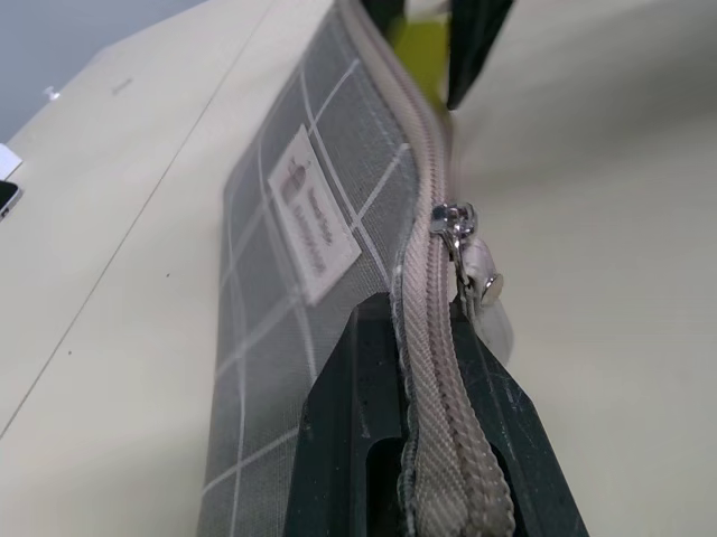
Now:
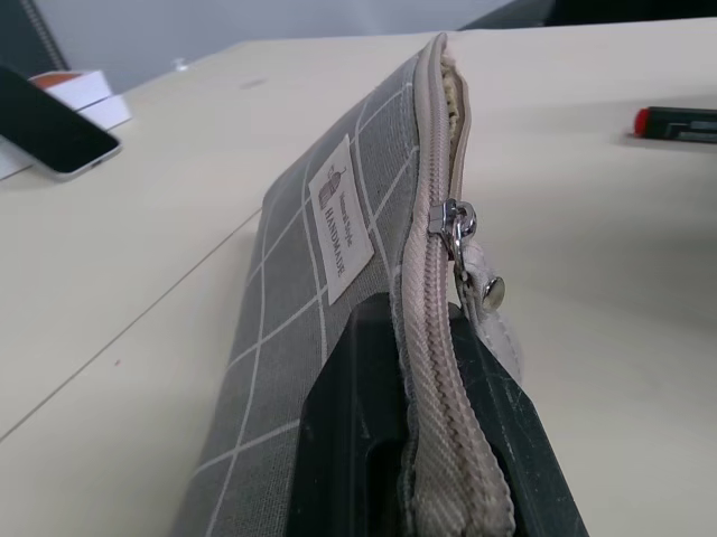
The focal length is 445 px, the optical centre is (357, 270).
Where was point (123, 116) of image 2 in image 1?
[15, 163]
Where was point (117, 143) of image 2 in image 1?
[16, 188]
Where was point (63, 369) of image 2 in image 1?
[34, 385]
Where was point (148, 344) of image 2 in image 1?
[96, 337]
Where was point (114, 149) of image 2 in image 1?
[15, 193]
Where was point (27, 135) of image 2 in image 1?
out of view
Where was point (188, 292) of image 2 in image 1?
[117, 286]
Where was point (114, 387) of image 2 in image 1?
[79, 379]
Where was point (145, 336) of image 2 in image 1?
[91, 333]
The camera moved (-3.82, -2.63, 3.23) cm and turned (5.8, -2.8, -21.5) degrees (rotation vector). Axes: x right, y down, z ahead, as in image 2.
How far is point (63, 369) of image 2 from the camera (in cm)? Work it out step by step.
Same point in image 1: (34, 385)
Lens distortion: small
Without the rotation = (34, 385) rotated by (-5.8, 2.8, 21.5) degrees = (33, 306)
Parallax in y = 306 - 369 = -63 px
Pixels from centre = 306 - 270 = 36 px
Depth = (focal length · move down - pixels from centre · move ahead) / parallax = (445 · (-2.63) - 36 · 3.23) / (-63) = (-1170.35 - 116.28) / (-63) = -1286.63 / (-63) = 20.4 cm
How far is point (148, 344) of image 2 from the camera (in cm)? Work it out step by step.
Same point in image 1: (96, 337)
Lens distortion: small
Without the rotation = (96, 337) rotated by (-5.8, 2.8, 21.5) degrees = (107, 285)
Parallax in y = 285 - 344 = -59 px
Pixels from centre = 285 - 270 = 15 px
Depth = (focal length · move down - pixels from centre · move ahead) / parallax = (445 · (-2.63) - 15 · 3.23) / (-59) = (-1170.35 - 48.45) / (-59) = -1218.8 / (-59) = 20.7 cm
